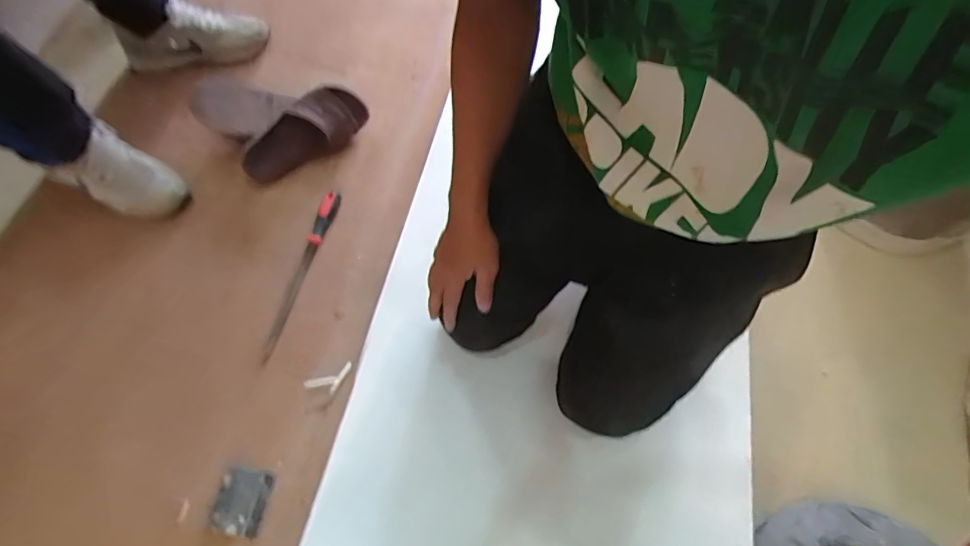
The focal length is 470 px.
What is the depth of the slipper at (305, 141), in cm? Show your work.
Edge pixels: (242, 166), (365, 104)
Physical size across the view ~ 24.9 cm
Size in the image = sqrt((365 - 242)**2 + (166 - 104)**2) = 138 px
Depth = focal length * physical size / size in the image = 470 * 24.9 / 138 = 84.8 cm
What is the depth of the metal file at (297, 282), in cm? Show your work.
Edge pixels: (335, 191), (267, 361)
Physical size across the view ~ 30.1 cm
Size in the image = sqrt((335 - 267)**2 + (361 - 191)**2) = 183 px
Depth = focal length * physical size / size in the image = 470 * 30.1 / 183 = 77.3 cm
